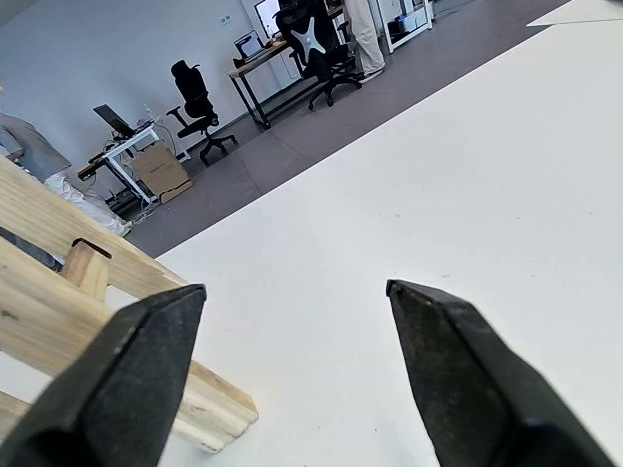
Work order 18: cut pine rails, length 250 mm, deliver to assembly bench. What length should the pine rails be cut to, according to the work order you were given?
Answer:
250 mm
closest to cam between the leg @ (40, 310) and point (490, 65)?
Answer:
the leg @ (40, 310)
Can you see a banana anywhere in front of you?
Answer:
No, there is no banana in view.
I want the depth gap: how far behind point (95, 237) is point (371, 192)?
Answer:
about 13.6 centimetres
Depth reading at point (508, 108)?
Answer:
about 34.9 centimetres
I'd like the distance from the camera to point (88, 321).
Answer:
about 12.7 centimetres
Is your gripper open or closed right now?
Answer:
My gripper is open, with a wide gap between its two dark fingers.
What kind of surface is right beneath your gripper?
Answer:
It is a plain, flat white surface.
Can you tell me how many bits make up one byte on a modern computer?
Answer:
Eight bits
